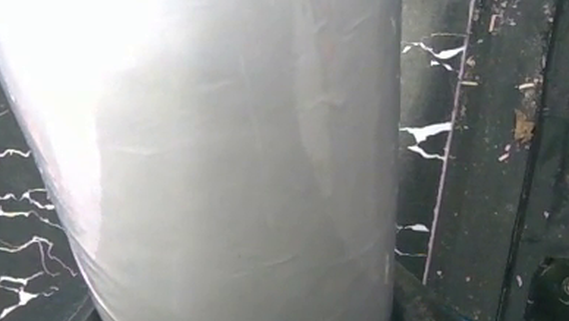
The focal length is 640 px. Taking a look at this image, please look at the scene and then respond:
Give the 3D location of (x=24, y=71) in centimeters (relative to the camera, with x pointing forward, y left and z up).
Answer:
(7.2, 3.0, 1.0)

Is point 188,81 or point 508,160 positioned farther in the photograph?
point 508,160

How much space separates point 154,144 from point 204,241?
0.047 feet

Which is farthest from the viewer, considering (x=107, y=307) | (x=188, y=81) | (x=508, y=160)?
(x=508, y=160)

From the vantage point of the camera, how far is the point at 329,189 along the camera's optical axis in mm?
80

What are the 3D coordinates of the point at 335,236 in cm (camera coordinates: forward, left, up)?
(8.4, -0.7, -1.0)

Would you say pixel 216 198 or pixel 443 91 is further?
pixel 443 91

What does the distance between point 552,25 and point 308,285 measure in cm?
23.8

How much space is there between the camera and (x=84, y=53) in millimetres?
67

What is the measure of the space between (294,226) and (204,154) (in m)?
0.02

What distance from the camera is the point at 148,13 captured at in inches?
2.54

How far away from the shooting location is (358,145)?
0.263ft

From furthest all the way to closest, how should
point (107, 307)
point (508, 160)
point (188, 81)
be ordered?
point (508, 160), point (107, 307), point (188, 81)

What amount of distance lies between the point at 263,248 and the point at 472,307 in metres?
0.24

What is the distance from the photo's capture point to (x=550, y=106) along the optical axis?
0.925 ft

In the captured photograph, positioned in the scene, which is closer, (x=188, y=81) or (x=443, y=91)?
(x=188, y=81)

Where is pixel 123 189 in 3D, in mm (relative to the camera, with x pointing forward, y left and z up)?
(76, 19, -4)

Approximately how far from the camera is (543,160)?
28.3 cm

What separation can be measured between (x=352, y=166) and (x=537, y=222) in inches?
9.03

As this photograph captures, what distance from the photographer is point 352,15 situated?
7.2 cm

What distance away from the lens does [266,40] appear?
0.07 meters

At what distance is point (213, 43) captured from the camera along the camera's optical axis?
0.218ft
